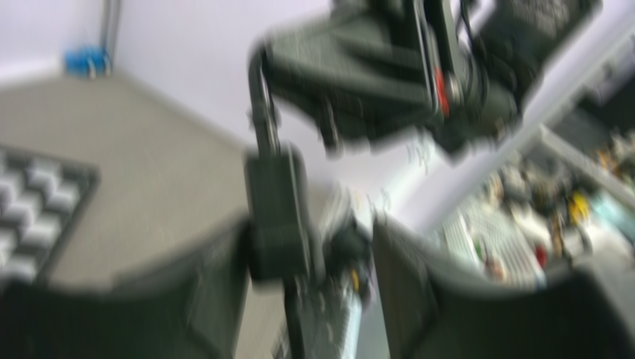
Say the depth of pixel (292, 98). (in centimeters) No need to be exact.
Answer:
Looks like 14 centimetres.
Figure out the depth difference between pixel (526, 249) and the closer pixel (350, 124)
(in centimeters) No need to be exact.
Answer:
79 centimetres farther.
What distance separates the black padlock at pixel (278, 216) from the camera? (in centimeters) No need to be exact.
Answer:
11 centimetres, roughly.
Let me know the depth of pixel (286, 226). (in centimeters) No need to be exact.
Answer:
Approximately 11 centimetres.
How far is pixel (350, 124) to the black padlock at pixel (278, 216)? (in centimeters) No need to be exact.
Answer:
Roughly 7 centimetres in a straight line.
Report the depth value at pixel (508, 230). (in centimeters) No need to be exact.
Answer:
That's 104 centimetres.
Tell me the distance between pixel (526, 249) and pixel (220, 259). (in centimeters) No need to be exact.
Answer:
That's roughly 109 centimetres.
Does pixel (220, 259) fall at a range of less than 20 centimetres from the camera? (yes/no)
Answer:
Yes.
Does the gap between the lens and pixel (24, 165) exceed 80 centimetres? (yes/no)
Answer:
No.
